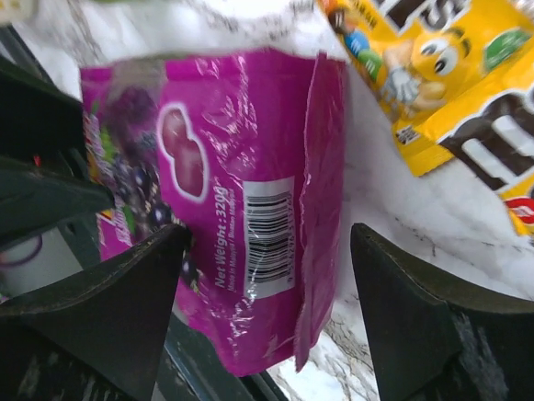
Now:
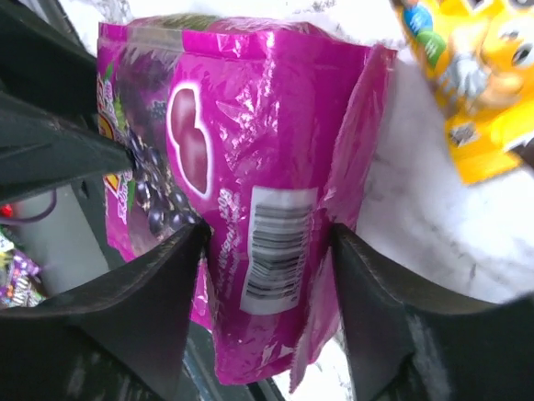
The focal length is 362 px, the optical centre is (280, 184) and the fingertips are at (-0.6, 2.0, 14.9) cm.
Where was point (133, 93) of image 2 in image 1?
[120, 123]
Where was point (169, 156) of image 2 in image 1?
[162, 171]
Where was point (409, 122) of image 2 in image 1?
[363, 129]
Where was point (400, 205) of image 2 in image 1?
[366, 201]
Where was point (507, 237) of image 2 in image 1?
[455, 218]
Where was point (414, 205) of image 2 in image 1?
[378, 200]
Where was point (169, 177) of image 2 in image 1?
[154, 194]
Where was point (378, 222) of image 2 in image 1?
[349, 218]
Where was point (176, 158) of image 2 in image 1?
[170, 171]
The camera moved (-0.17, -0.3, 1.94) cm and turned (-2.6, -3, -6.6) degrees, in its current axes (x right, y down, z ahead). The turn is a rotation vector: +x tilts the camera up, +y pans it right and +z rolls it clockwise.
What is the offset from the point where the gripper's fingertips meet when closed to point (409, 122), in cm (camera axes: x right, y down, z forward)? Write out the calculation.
Match in image 1: (363, 129)
Lens distortion: small
Corrected for the turn = (363, 129) rotated by (2.6, 3, 6.6) degrees = (391, 122)
Shift in x = 391 - 409 = -18 px
Pixels from centre = 391 - 280 = 111 px
Depth = (focal length * move right - pixels from centre * move ahead) / shift = (362 * (-0.17) - 111 * 1.94) / (-18) = (-61.54 - 215.34) / (-18) = -276.88 / (-18) = 15.4 cm
Right of the camera = (x - centre x) * depth / focal length = (409 - 280) * 15.4 / 362 = 5.5 cm
Down from the camera = (y - centre y) * depth / focal length = (122 - 184) * 15.4 / 362 = -2.6 cm
Offset = (right, down, depth) - fingertips = (5.5, -2.6, 15.4) - (-0.6, 2.0, 14.9) = (6.1, -4.6, 0.5) cm
Between the fingers? no
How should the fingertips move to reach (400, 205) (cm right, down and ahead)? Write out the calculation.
Match in image 1: (366, 201)
Lens distortion: small
Corrected for the turn = (366, 201) rotated by (2.6, 3, 6.6) degrees = (384, 196)
Shift in x = 384 - 400 = -16 px
Pixels from centre = 384 - 280 = 104 px
Depth = (focal length * move right - pixels from centre * move ahead) / shift = (362 * (-0.17) - 104 * 1.94) / (-16) = (-61.54 - 201.76) / (-16) = -263.3 / (-16) = 16.5 cm
Right of the camera = (x - centre x) * depth / focal length = (400 - 280) * 16.5 / 362 = 5.5 cm
Down from the camera = (y - centre y) * depth / focal length = (205 - 184) * 16.5 / 362 = 1.0 cm
Offset = (right, down, depth) - fingertips = (5.5, 1.0, 16.5) - (-0.6, 2.0, 14.9) = (6.1, -1.0, 1.6) cm
Between the fingers? no
